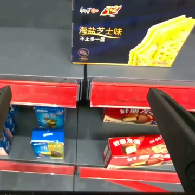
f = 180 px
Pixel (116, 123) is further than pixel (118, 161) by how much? 14.6 cm
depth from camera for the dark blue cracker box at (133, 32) 23.9 cm
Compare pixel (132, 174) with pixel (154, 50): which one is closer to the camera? pixel (154, 50)
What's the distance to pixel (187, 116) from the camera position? 10.1 cm
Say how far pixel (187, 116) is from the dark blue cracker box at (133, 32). 16.7 cm
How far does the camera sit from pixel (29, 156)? 54.0 cm
